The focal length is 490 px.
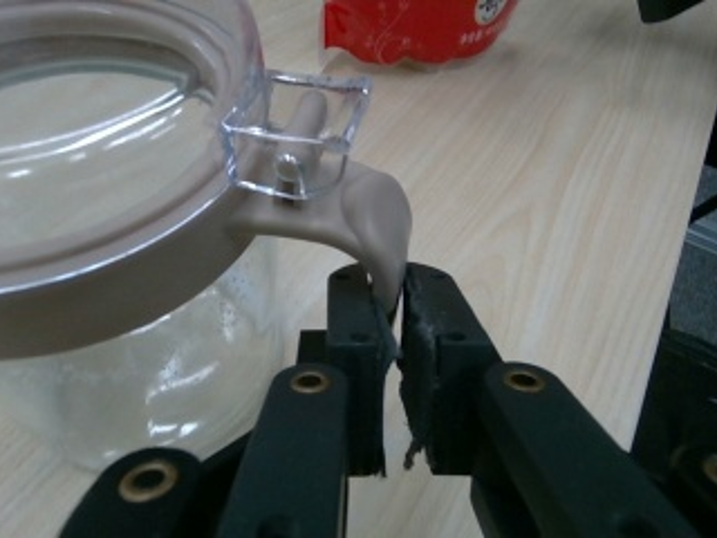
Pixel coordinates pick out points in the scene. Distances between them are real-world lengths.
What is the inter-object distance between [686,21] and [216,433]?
40.0 centimetres

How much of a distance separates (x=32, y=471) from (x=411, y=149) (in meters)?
0.182

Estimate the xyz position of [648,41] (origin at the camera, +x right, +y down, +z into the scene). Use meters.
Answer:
(0.185, -0.145, 0.312)

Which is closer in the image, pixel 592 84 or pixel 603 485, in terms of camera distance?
pixel 603 485

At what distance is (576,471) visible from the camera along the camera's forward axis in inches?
2.11

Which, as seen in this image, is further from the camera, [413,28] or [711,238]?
[711,238]

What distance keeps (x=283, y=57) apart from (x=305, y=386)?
230mm

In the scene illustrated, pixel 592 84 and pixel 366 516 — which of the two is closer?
pixel 366 516

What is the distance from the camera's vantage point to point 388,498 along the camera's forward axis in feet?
0.442

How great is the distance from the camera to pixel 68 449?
0.391ft

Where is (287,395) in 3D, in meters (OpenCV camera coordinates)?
(-0.010, 0.017, 0.067)

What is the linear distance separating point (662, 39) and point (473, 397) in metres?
0.346

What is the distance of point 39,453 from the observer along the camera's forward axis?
127mm

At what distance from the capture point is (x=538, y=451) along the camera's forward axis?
0.056 metres

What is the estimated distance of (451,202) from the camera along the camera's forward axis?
0.670 ft

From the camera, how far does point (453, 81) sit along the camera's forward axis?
258 millimetres

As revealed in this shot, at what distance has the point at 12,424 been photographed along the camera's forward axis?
0.128 meters
